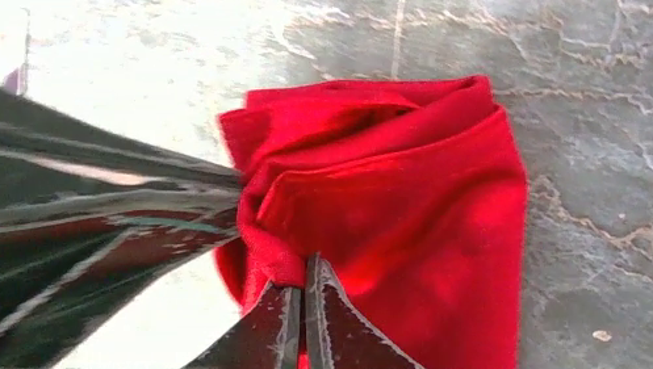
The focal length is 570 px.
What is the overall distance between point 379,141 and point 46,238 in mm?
74

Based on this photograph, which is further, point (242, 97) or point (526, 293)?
point (242, 97)

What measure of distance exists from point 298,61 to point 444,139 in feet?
0.194

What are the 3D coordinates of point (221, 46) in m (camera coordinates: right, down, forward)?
(-0.035, -0.045, 0.189)

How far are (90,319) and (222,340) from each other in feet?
0.169

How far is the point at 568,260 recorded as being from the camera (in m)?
0.127

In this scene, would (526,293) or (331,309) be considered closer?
(331,309)

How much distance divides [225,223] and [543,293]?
0.249 ft

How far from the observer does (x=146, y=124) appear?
21.4 cm

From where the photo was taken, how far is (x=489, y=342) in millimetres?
133

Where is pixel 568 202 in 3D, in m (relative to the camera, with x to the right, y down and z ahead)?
(0.053, 0.004, 0.127)

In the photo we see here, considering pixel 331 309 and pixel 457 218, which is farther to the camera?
pixel 457 218

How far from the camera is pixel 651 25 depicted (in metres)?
0.117

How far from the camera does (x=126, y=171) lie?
110mm

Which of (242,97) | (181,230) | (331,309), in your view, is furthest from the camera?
(242,97)

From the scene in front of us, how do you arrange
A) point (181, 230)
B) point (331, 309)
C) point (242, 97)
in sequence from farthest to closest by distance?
point (242, 97)
point (181, 230)
point (331, 309)

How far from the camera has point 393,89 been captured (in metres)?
0.144

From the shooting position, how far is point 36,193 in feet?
0.293

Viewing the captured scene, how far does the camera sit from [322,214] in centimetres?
14.0

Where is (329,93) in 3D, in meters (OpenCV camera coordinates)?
(0.001, -0.023, 0.149)

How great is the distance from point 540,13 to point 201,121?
11.4cm

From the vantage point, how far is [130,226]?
4.52 inches

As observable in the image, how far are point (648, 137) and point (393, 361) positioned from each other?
0.245ft
